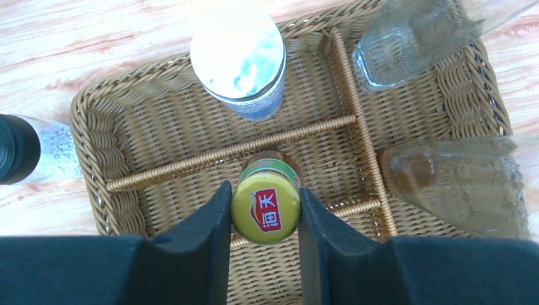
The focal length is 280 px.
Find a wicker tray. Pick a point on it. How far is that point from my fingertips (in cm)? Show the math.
Where the fingertips would meet: pixel (273, 189), depth ≈ 14.9 cm
Wicker tray: pixel (163, 142), depth ≈ 31.8 cm
Ahead = object depth − fingertip depth = 31.8 − 14.9 = 16.9 cm
Right of the fingertips ≈ -12.8 cm
Down from the fingertips ≈ -3.3 cm
Total distance = √(ahead² + right² + down²) = √(16.9² + (-12.8)² + (-3.3)²) = 21.5 cm
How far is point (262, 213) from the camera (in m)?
0.12
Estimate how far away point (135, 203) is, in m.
0.31
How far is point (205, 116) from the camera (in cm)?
31.7
